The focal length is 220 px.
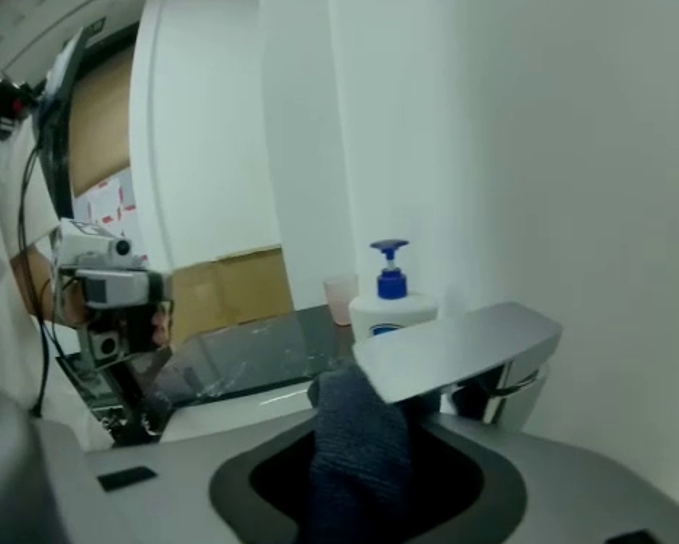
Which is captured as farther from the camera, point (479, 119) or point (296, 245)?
point (296, 245)

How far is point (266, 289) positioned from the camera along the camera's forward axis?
0.907 metres

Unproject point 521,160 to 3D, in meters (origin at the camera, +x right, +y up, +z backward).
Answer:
(0.129, 0.087, -0.123)

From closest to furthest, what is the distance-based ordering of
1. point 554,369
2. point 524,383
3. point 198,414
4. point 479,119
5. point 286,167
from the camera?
1. point 524,383
2. point 554,369
3. point 479,119
4. point 198,414
5. point 286,167

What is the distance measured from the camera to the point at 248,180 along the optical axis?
2.752 ft

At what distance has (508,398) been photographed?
7.1 cm

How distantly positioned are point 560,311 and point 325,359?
1.101 feet

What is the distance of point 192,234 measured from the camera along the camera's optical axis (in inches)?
33.49

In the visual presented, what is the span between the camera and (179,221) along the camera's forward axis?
0.832 m

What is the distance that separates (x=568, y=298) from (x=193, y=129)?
1.173m

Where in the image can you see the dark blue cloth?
[353,488]

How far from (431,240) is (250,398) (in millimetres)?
358

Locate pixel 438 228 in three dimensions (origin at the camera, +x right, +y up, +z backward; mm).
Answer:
(118, 55, -249)

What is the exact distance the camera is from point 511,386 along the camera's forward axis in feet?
0.238

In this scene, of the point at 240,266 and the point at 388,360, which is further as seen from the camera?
the point at 240,266

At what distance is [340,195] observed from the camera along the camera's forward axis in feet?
1.953

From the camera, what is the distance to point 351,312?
0.727 feet

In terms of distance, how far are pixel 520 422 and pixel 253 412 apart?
0.325 metres
